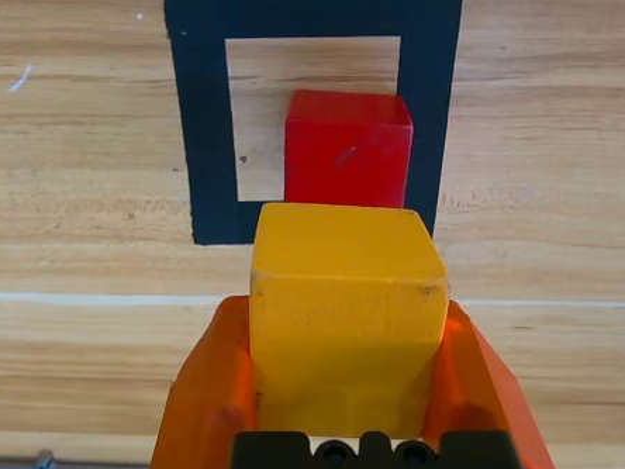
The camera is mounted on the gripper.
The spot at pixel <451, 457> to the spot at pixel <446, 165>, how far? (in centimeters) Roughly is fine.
16 centimeters.
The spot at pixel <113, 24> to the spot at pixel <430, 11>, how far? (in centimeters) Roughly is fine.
11 centimeters.
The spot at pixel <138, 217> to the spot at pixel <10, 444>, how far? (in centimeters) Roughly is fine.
17 centimeters.
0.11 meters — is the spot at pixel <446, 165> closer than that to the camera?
No.
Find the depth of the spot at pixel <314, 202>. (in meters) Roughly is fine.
0.18 meters.
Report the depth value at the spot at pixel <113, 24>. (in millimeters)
201 millimeters.
